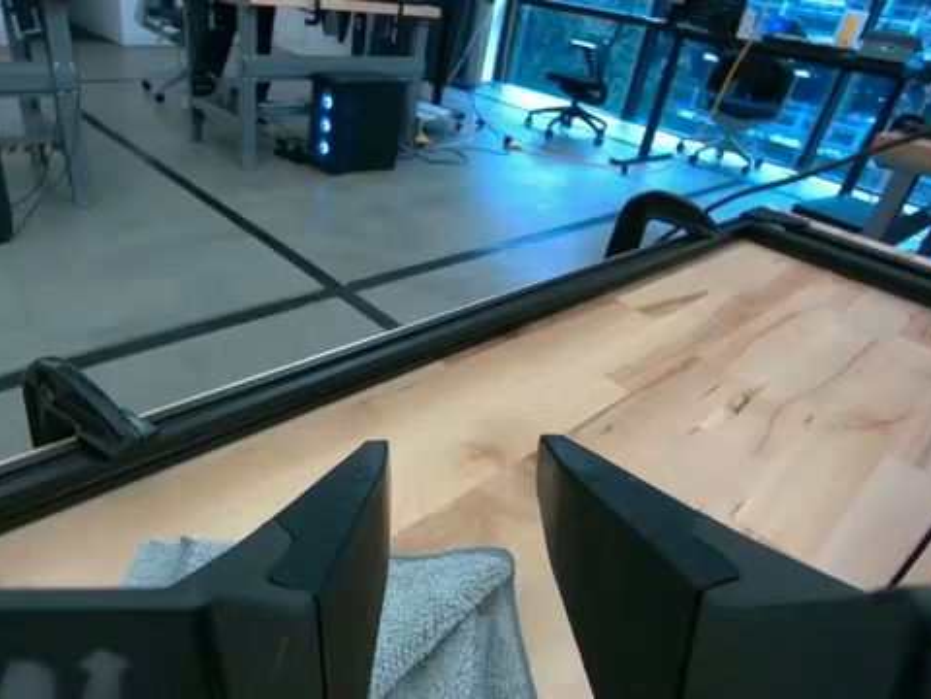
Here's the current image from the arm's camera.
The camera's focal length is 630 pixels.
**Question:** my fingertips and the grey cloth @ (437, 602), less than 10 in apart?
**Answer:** yes

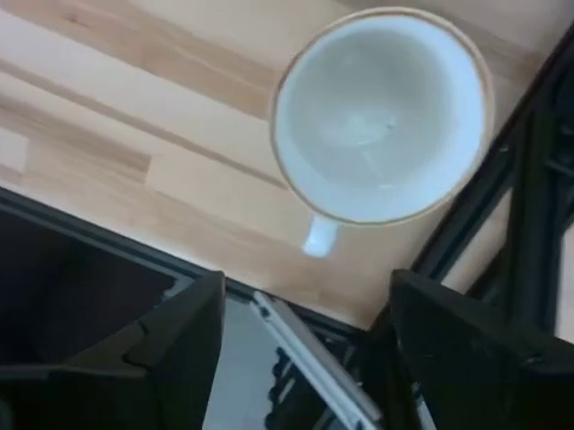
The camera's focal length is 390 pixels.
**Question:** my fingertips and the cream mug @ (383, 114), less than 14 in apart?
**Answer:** yes

